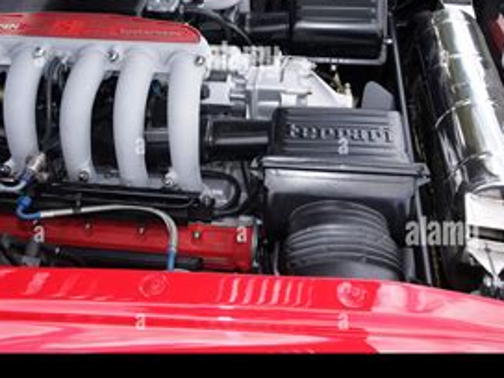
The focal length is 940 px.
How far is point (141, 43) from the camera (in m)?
1.982
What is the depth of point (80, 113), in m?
1.859
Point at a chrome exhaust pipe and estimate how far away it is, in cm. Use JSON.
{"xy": [482, 163], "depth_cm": 179.4}
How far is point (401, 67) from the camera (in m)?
2.351
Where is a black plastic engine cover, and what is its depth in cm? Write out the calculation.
Location: (338, 163)
Edges: (262, 162), (425, 167)
Apparent size = √((425 − 262)² + (167 − 162)²) = 163 px
Physical size ≈ 31.4 cm
Distance from the camera = focal length × physical size ÷ apparent size = 940 × 31.4 ÷ 163 = 181.1 cm
